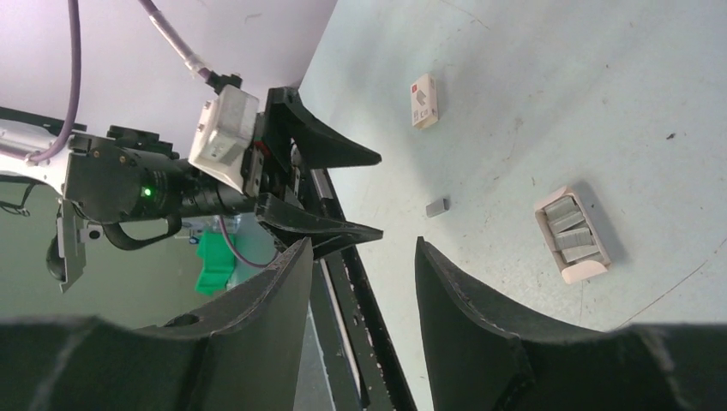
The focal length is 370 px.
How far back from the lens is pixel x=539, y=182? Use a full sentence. Looking through the camera, pixel x=539, y=182 is about 0.301 meters away.
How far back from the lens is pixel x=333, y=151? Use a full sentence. Looking through the camera, pixel x=333, y=151 is about 0.365 meters away.
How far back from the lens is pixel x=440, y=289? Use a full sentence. Looking through the camera, pixel x=440, y=289 is about 0.098 meters away.
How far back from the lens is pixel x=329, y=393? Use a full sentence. Looking through the camera, pixel x=329, y=393 is about 0.519 meters away.
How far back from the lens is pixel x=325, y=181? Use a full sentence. Looking through the camera, pixel x=325, y=181 is about 0.639 meters away.
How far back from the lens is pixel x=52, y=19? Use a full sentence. Looking through the camera, pixel x=52, y=19 is about 0.629 meters away.
